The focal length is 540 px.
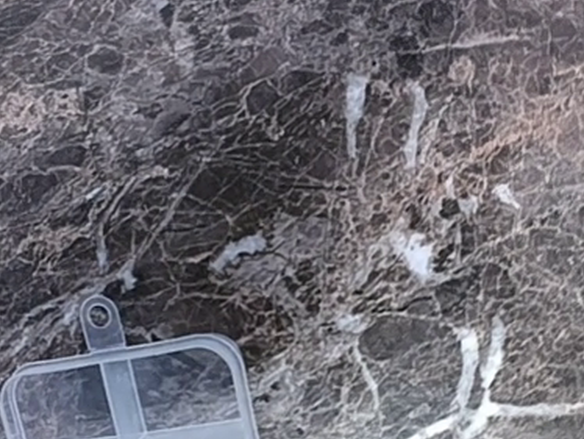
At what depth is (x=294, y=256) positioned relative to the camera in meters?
0.139

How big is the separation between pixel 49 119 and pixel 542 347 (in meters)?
0.155

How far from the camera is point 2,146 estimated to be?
5.58 inches

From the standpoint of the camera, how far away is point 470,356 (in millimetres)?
137

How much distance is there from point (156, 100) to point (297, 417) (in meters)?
0.094

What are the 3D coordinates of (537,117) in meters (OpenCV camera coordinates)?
(0.070, -0.030, 0.142)

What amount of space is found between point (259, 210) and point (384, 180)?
34 mm

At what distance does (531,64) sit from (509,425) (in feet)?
0.339

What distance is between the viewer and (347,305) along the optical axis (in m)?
0.138

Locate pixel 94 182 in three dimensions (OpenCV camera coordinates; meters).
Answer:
(-0.054, -0.011, 0.141)

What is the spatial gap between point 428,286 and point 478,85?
0.058 m

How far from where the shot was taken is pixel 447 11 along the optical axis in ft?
0.471

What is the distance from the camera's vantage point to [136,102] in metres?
0.142

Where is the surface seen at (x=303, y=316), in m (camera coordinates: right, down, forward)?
(0.003, 0.025, 0.138)

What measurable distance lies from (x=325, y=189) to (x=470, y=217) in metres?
0.040

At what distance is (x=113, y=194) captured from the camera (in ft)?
0.462

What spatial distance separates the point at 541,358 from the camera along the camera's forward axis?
137mm

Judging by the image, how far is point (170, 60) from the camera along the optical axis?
14.3cm
